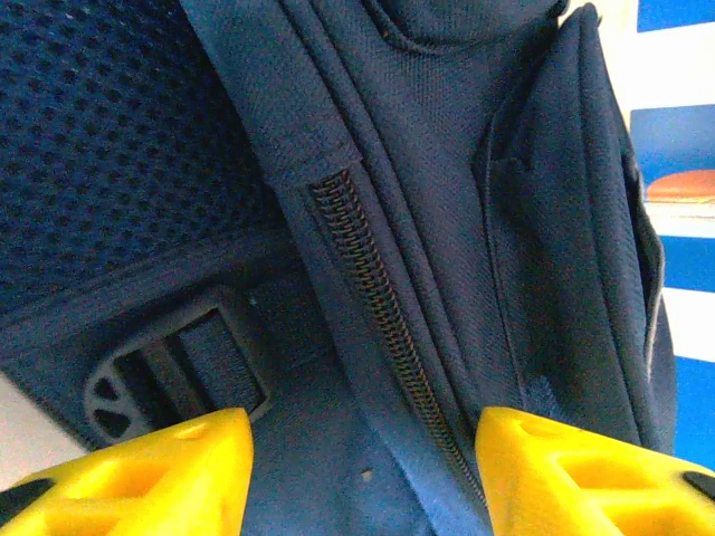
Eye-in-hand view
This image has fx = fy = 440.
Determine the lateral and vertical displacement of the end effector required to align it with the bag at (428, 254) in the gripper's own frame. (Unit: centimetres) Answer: right 1.4, up 3.2
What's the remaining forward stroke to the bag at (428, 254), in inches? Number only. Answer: 0.8
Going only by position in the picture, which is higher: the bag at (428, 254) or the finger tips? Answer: the bag at (428, 254)
